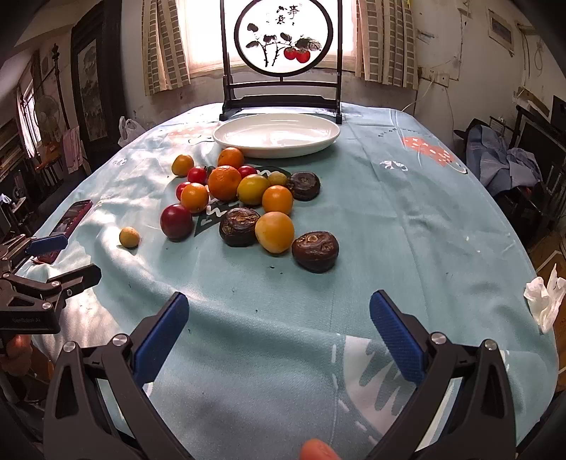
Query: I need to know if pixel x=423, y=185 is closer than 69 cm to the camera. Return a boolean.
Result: True
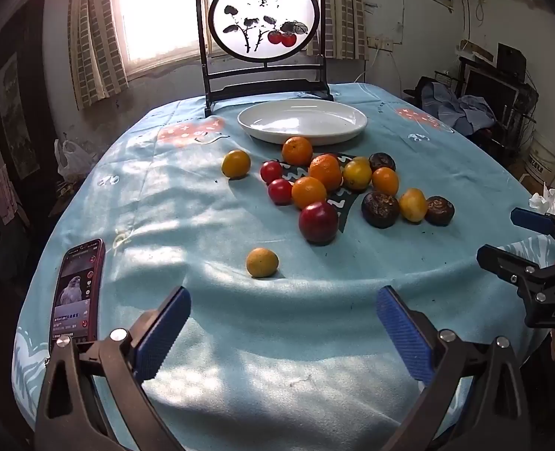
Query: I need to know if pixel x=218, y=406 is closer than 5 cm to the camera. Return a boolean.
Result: False
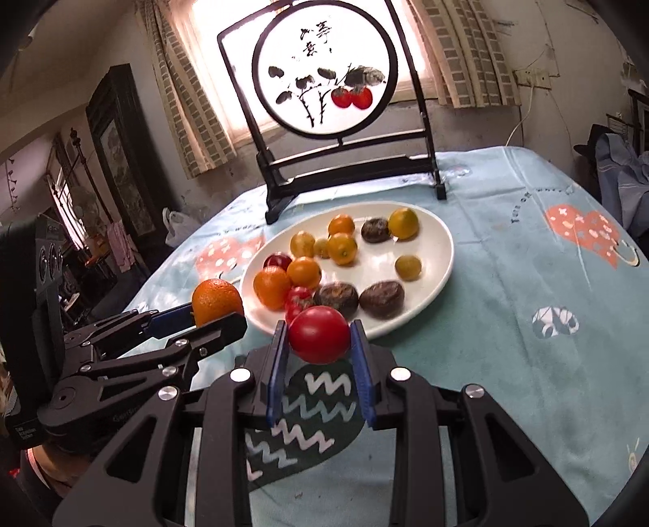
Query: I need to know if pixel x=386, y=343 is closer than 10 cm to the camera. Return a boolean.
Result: False
